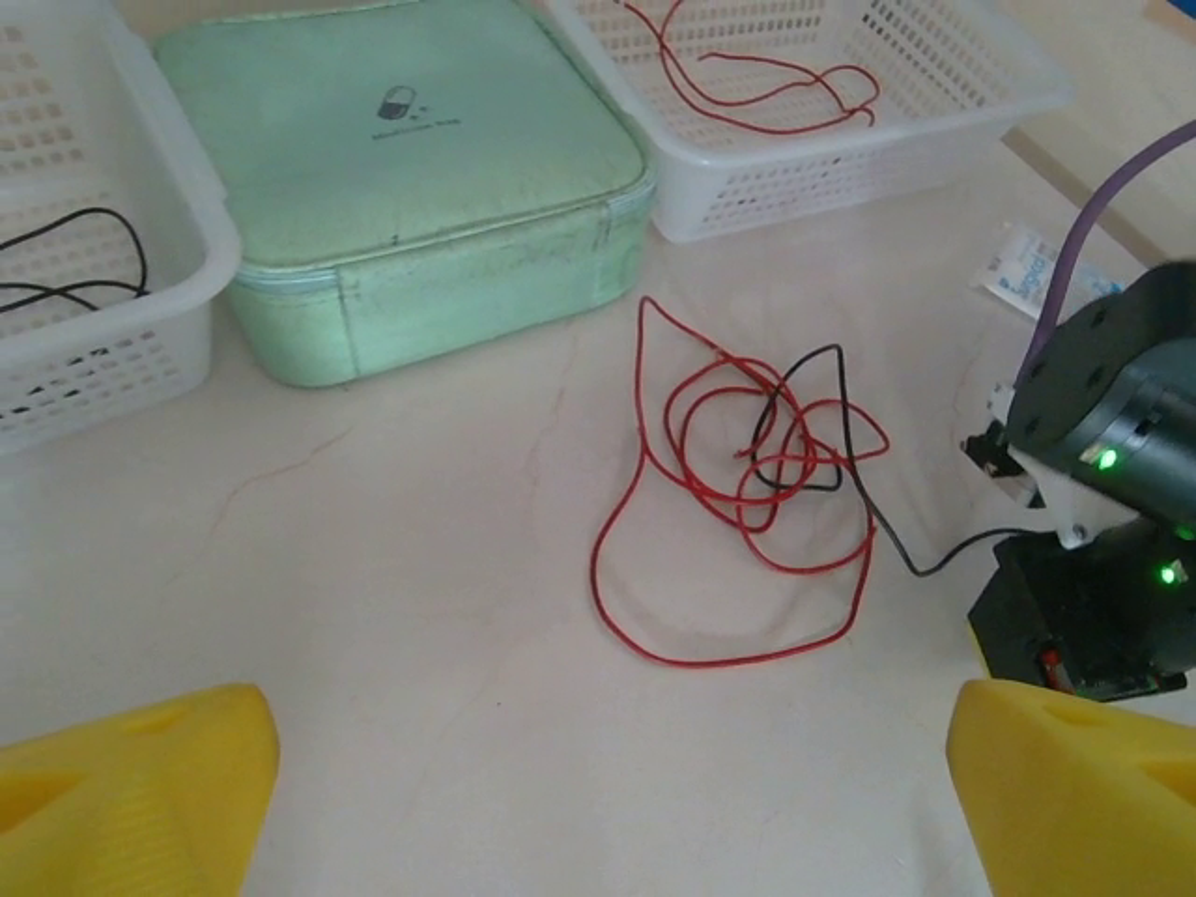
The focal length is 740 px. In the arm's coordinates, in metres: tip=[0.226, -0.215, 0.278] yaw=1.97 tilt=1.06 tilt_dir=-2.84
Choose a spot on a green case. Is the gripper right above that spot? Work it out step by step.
Green case: pixel (441, 187)
Going straight down, the gripper lands at: (506, 878)
Error right in the image ≈ -0.061 m
Error up in the image ≈ 0.314 m
Image right, in the arm's axes = (cos(yaw), sin(yaw)) = (cos(1.97), sin(1.97)) = (-0.389, 0.921)
Image up, in the arm's axes = (-sin(yaw), cos(yaw)) = (-0.921, -0.389)
Move = error right * image right + error up * image up = -0.061 * (-0.389, 0.921) + 0.314 * (-0.921, -0.389) = (-0.265, -0.178) m
New position = tip + move = (0.226, -0.215) + (-0.265, -0.178) = (-0.039, -0.393) m
Distance to move = sqrt((-0.265)^2 + (-0.178)^2) = 0.319 m
Lined up (within 0.02 m)? 0.319 >= 0.02, so no
